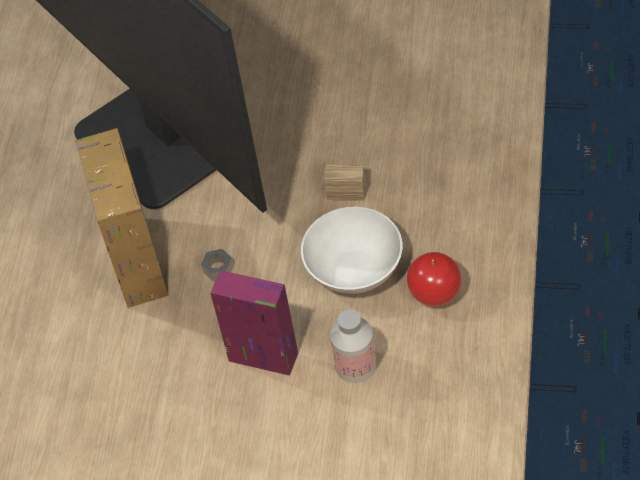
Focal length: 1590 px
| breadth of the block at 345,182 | 0.06 meters |
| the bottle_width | 0.05 meters |
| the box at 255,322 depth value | 2.04 meters |
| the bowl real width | 0.14 meters |
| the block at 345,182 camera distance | 2.26 meters |
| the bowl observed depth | 2.24 meters |
